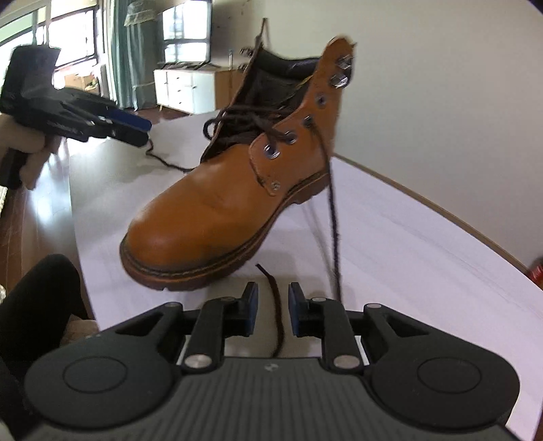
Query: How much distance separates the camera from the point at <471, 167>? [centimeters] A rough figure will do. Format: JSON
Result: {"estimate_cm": 102}
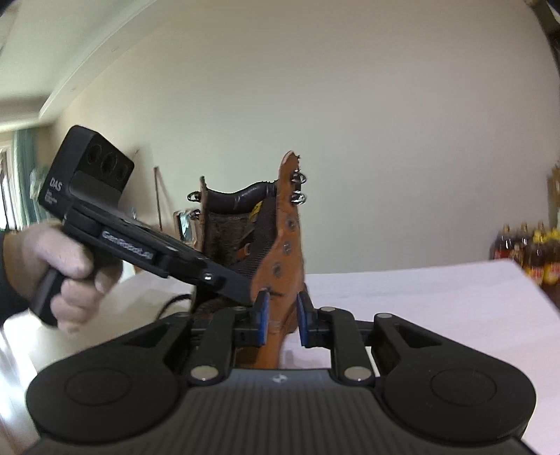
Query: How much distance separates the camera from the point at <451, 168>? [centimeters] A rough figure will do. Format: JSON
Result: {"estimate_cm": 128}
